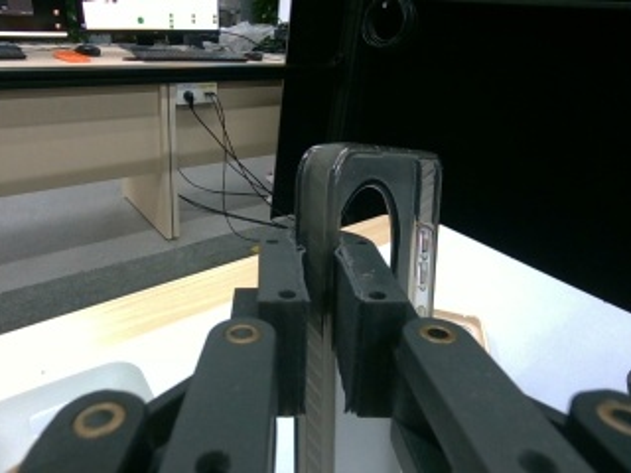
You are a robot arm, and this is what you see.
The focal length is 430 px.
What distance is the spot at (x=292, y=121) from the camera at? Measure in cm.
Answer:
About 152.3 centimeters.
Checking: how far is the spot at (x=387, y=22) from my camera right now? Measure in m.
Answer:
Looks like 1.328 meters.
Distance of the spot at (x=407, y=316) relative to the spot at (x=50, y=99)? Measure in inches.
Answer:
Around 62.5 inches, point to point.
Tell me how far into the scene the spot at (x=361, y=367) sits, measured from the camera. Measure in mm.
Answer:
81 millimeters.
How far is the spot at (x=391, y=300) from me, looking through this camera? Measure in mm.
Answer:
80 millimeters, roughly.
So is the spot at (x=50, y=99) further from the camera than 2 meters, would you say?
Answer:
No
